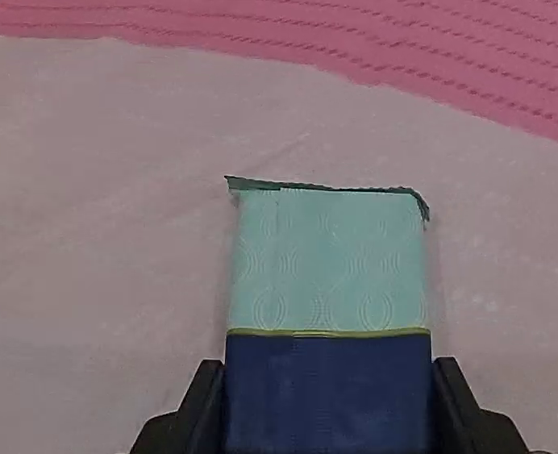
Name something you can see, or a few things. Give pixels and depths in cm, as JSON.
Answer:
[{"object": "teal-and-navy snack pack", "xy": [328, 383], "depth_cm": 10.9}]

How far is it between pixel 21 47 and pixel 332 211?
0.24 m

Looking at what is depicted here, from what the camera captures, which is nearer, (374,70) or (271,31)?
(374,70)

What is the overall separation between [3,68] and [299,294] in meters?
0.24

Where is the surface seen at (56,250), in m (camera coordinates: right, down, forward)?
(-0.079, 0.008, 0.164)

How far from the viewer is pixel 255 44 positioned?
220 mm

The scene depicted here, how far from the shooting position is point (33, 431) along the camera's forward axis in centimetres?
12.6

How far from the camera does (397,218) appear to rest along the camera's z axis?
0.14 m

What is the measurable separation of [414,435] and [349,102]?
0.13 meters

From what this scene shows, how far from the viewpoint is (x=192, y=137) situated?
187mm

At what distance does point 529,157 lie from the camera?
0.16m

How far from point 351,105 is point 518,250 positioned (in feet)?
0.28

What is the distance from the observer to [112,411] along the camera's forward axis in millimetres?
127

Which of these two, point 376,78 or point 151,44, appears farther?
point 151,44

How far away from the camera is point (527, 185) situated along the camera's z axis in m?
0.15

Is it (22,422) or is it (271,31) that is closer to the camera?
(22,422)

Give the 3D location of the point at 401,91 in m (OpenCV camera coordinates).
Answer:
(0.048, -0.054, 0.188)

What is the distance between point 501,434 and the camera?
82 millimetres
